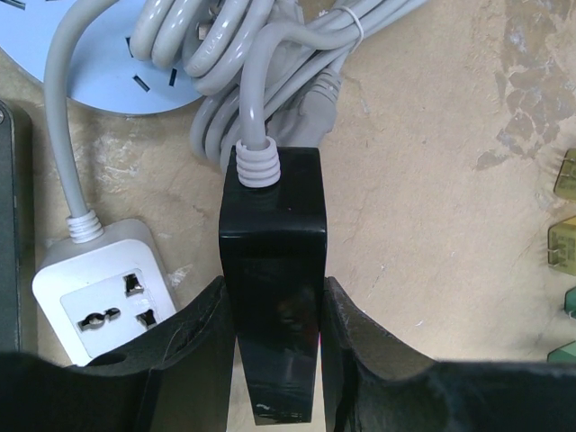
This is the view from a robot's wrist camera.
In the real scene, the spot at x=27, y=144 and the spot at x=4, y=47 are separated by 4.5 centimetres, point to point.
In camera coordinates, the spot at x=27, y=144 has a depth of 17.2 centimetres.
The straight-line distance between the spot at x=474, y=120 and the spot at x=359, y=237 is 12.2 centimetres.
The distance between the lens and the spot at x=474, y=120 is 27.4 centimetres.
